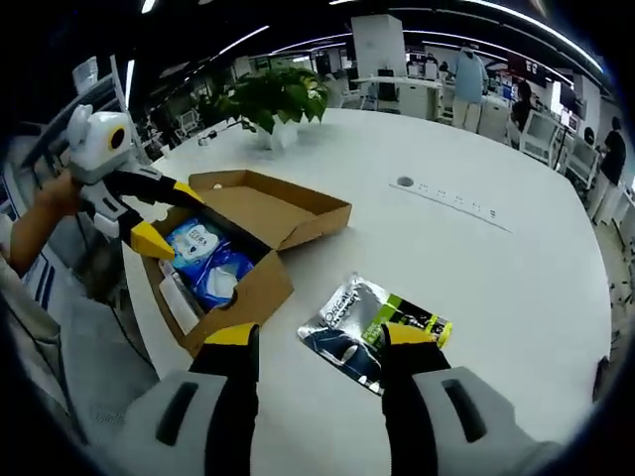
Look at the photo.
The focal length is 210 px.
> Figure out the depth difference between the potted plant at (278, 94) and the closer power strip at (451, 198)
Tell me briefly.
The potted plant at (278, 94) sits 14.0 cm further back.
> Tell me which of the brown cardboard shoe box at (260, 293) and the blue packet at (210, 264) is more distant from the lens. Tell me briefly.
The blue packet is the farther one.
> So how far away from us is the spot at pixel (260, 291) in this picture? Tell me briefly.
About 22.7 cm from the camera.
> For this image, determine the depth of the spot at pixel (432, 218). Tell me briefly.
Estimated at 34.0 cm.
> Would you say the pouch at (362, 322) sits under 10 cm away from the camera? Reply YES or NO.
NO
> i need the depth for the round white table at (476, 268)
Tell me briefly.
The depth is 25.3 cm.
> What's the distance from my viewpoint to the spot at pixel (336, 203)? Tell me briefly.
34.3 cm.
